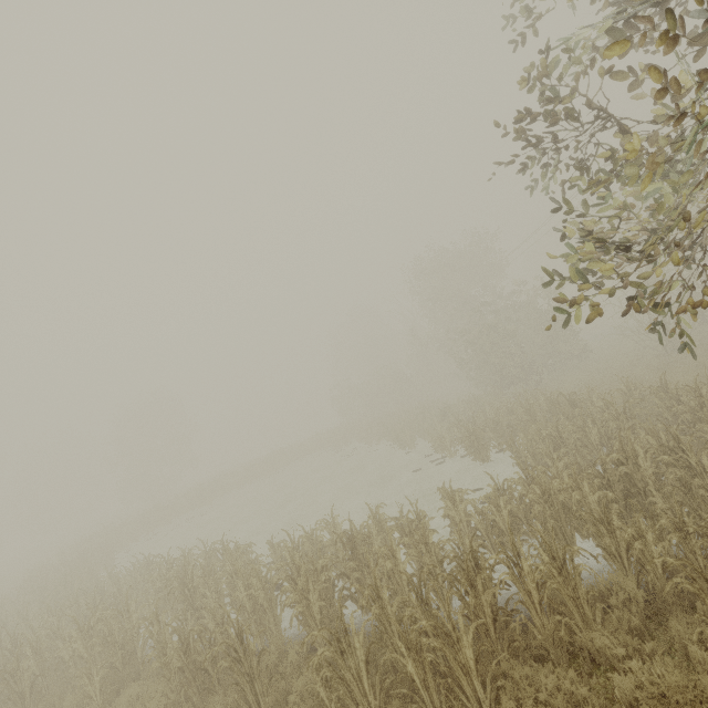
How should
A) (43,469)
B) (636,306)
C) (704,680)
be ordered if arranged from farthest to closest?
1. (43,469)
2. (704,680)
3. (636,306)

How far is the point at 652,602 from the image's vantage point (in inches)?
202

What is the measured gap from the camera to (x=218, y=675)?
23.1ft

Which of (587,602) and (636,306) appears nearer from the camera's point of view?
(636,306)

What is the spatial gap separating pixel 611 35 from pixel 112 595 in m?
18.7

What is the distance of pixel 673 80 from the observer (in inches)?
78.6

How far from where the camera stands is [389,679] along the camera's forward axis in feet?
17.5

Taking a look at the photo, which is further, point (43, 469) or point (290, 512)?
point (43, 469)

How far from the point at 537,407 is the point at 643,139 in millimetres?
13183

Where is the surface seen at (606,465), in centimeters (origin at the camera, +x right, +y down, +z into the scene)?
(544, 239, 762)

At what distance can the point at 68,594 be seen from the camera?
14.8 m

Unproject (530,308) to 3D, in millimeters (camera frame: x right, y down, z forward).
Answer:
(12204, -3175, 24484)

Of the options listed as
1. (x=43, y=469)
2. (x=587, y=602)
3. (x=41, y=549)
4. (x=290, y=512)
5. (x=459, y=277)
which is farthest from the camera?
(x=43, y=469)

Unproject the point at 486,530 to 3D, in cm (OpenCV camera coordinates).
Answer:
(315, 421, 845)

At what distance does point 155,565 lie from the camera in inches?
508

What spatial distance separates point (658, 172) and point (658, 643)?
5.64 metres

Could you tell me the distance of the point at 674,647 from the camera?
463 centimetres

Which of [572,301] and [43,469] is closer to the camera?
[572,301]

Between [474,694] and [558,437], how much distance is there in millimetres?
7752
